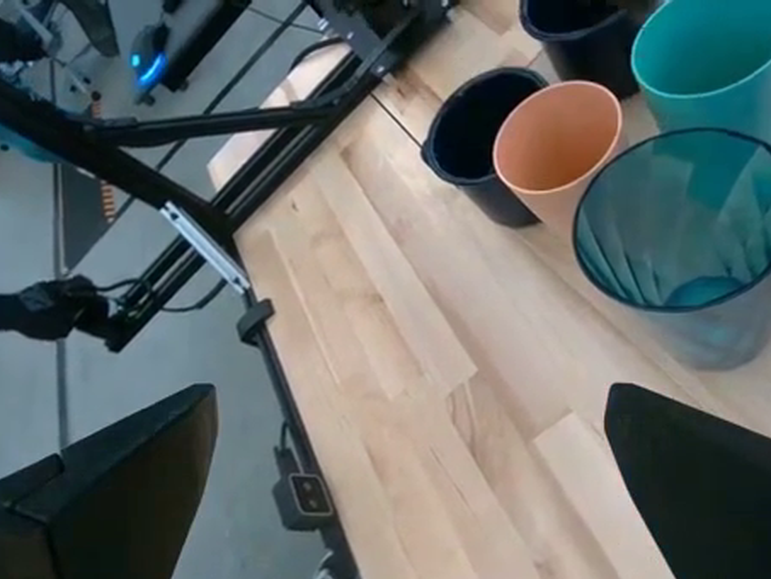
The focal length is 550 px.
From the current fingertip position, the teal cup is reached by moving 203 millimetres right, 81 millimetres up and 276 millimetres forward.
